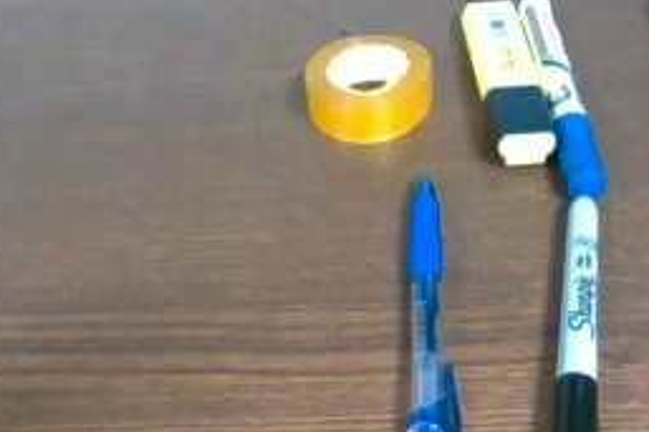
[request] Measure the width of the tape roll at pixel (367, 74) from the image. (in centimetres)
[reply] Best guess: 5.3 centimetres.
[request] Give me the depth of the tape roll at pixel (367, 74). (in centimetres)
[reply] It's roughly 35.4 centimetres from the lens.
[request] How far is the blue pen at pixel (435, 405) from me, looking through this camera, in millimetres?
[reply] Approximately 248 millimetres.
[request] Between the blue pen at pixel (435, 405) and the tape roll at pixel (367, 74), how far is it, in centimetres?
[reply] roughly 16.8 centimetres
